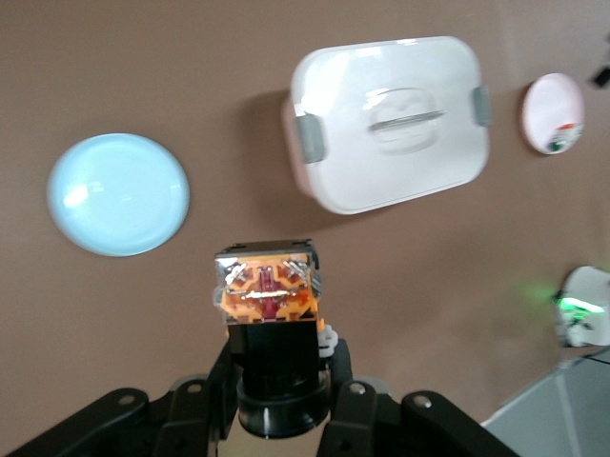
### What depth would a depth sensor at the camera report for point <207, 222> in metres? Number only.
0.626

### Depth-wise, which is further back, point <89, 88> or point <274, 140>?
point <274, 140>

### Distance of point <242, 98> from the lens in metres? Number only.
0.626

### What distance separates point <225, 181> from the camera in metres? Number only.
0.629

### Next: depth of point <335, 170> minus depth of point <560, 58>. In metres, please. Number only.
-0.346

